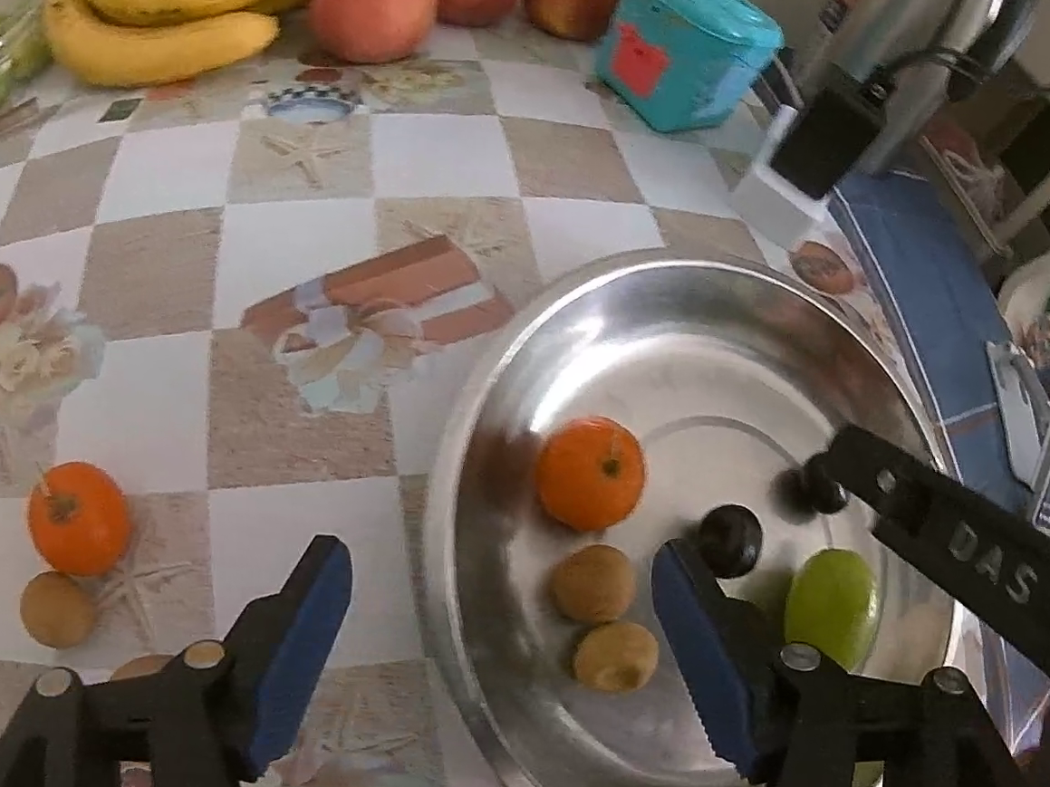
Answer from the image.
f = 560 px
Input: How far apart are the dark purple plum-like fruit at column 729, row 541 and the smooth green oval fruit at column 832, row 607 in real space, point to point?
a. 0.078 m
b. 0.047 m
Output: b. 0.047 m
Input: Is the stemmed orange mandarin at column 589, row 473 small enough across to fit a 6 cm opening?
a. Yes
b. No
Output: a. Yes
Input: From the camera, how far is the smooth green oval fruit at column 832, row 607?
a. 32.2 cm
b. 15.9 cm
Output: b. 15.9 cm
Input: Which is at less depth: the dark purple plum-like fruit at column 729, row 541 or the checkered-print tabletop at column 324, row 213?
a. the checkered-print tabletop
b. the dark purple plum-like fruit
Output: b. the dark purple plum-like fruit
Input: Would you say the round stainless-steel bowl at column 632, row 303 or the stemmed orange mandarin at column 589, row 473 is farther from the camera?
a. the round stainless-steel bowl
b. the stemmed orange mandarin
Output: a. the round stainless-steel bowl
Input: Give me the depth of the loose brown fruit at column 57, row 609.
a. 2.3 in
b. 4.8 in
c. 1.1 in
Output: b. 4.8 in
